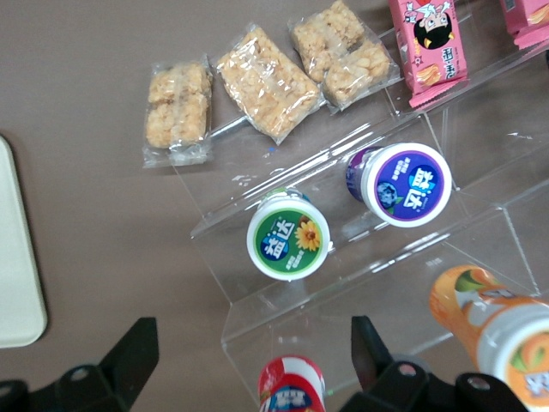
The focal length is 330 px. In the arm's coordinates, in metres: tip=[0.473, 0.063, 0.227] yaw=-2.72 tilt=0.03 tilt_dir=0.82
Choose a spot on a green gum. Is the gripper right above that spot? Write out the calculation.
Green gum: pixel (288, 239)
Spot straight below the gripper: (267, 272)
Offset right in the picture ≈ 0.016 m
Offset up in the picture ≈ 0.023 m
Picture right, in the arm's axes = (cos(yaw), sin(yaw)) = (cos(-2.72), sin(-2.72)) = (-0.912, -0.409)
Picture up, in the arm's axes = (-sin(yaw), cos(yaw)) = (0.409, -0.912)
Move = offset right × picture right + offset up × picture up = 0.016 × (-0.912, -0.409) + 0.023 × (0.409, -0.912) = (-0.005, -0.028) m
Goal = tip + move = (0.473, 0.063) + (-0.005, -0.028) = (0.468, 0.035) m
Distance to move = √((-0.005)² + (-0.028)²) = 0.028 m
Lined up (within 0.02 m)? 0.028 ≥ 0.02, so no
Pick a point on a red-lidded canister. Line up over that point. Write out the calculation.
Red-lidded canister: pixel (292, 386)
Spot straight below the gripper: (267, 272)
Offset right in the picture ≈ 0.016 m
Offset up in the picture ≈ -0.075 m
Picture right, in the arm's axes = (cos(yaw), sin(yaw)) = (cos(-2.72), sin(-2.72)) = (-0.912, -0.409)
Picture up, in the arm's axes = (-sin(yaw), cos(yaw)) = (0.409, -0.912)
Move = offset right × picture right + offset up × picture up = 0.016 × (-0.912, -0.409) + (-0.075) × (0.409, -0.912) = (-0.045, 0.062) m
Goal = tip + move = (0.473, 0.063) + (-0.045, 0.062) = (0.428, 0.125) m
Distance to move = √((-0.045)² + 0.062²) = 0.077 m
Lined up before moving (within 0.02 m)? 0.077 ≥ 0.02, so no
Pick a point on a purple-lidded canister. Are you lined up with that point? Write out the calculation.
Purple-lidded canister: pixel (405, 183)
Spot straight below the gripper: (267, 272)
Offset right in the picture ≈ 0.090 m
Offset up in the picture ≈ 0.058 m
Picture right, in the arm's axes = (cos(yaw), sin(yaw)) = (cos(-2.72), sin(-2.72)) = (-0.912, -0.409)
Picture up, in the arm's axes = (-sin(yaw), cos(yaw)) = (0.409, -0.912)
Move = offset right × picture right + offset up × picture up = 0.090 × (-0.912, -0.409) + 0.058 × (0.409, -0.912) = (-0.058, -0.090) m
Goal = tip + move = (0.473, 0.063) + (-0.058, -0.090) = (0.415, -0.027) m
Distance to move = √((-0.058)² + (-0.090)²) = 0.107 m
Lined up (within 0.02 m)? 0.107 ≥ 0.02, so no
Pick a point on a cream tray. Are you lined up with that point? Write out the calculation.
Cream tray: pixel (17, 275)
Spot straight below the gripper: (267, 272)
Offset right in the picture ≈ -0.318 m
Offset up in the picture ≈ -0.059 m
Picture right, in the arm's axes = (cos(yaw), sin(yaw)) = (cos(-2.72), sin(-2.72)) = (-0.912, -0.409)
Picture up, in the arm's axes = (-sin(yaw), cos(yaw)) = (0.409, -0.912)
Move = offset right × picture right + offset up × picture up = -0.318 × (-0.912, -0.409) + (-0.059) × (0.409, -0.912) = (0.266, 0.184) m
Goal = tip + move = (0.473, 0.063) + (0.266, 0.184) = (0.739, 0.247) m
Distance to move = √(0.266² + 0.184²) = 0.323 m
Lined up (within 0.02 m)? 0.323 ≥ 0.02, so no
